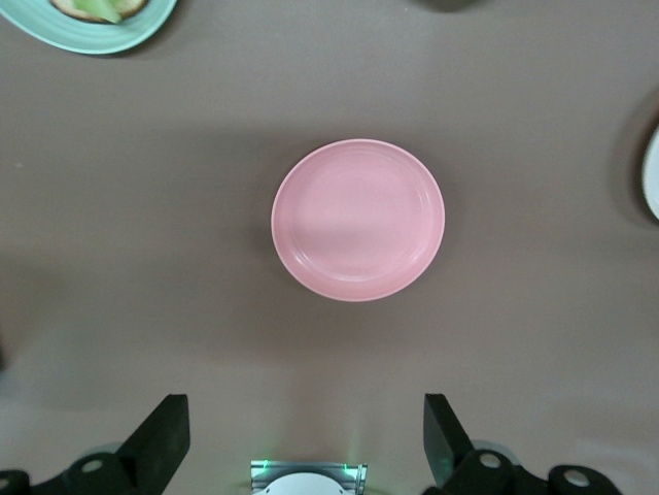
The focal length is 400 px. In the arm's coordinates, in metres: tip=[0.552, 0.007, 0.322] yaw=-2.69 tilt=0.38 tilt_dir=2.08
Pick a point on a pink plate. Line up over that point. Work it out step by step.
Pink plate: at (357, 210)
Going straight down, the gripper lands at: (315, 179)
Offset right in the image ~ 0.049 m
Offset up in the image ~ -0.039 m
Image right, in the arm's axes = (cos(yaw), sin(yaw)) = (cos(-2.69), sin(-2.69)) = (-0.900, -0.436)
Image up, in the arm's axes = (-sin(yaw), cos(yaw)) = (0.436, -0.900)
Move = offset right * image right + offset up * image up = 0.049 * (-0.900, -0.436) + (-0.039) * (0.436, -0.900) = (-0.061, 0.014) m
Target = tip + move = (0.552, 0.007) + (-0.061, 0.014) = (0.491, 0.021) m
Distance to move = sqrt((-0.061)**2 + 0.014**2) = 0.063 m
Lined up to begin with (within 0.02 m)? 0.063 >= 0.02, so no
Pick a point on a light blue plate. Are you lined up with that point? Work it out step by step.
Light blue plate: at (37, 18)
Going straight down, the gripper lands at: (315, 179)
Offset right in the image ~ -0.251 m
Offset up in the image ~ 0.163 m
Image right, in the arm's axes = (cos(yaw), sin(yaw)) = (cos(-2.69), sin(-2.69)) = (-0.900, -0.436)
Image up, in the arm's axes = (-sin(yaw), cos(yaw)) = (0.436, -0.900)
Move = offset right * image right + offset up * image up = -0.251 * (-0.900, -0.436) + 0.163 * (0.436, -0.900) = (0.297, -0.037) m
Target = tip + move = (0.552, 0.007) + (0.297, -0.037) = (0.849, -0.030) m
Distance to move = sqrt(0.297**2 + (-0.037)**2) = 0.299 m
Lined up (within 0.02 m)? 0.299 >= 0.02, so no
